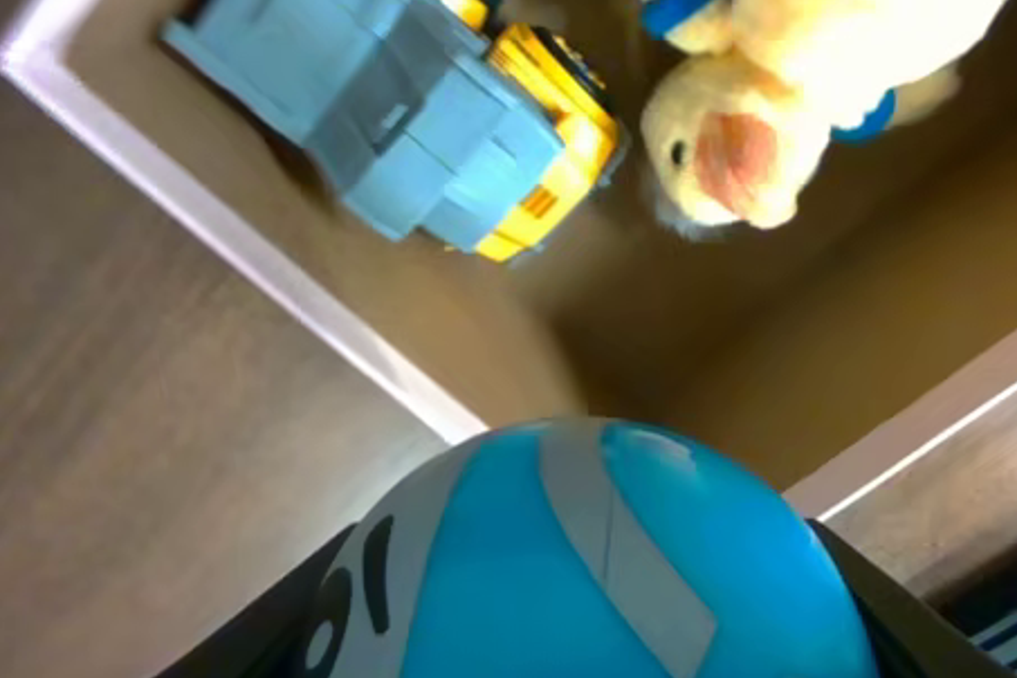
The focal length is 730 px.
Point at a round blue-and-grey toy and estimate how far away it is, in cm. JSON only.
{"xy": [580, 566], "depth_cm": 6.5}
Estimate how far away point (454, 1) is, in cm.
18.1
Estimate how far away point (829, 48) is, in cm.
16.2
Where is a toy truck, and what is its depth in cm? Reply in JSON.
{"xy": [461, 135], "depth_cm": 15.5}
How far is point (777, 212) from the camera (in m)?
0.172
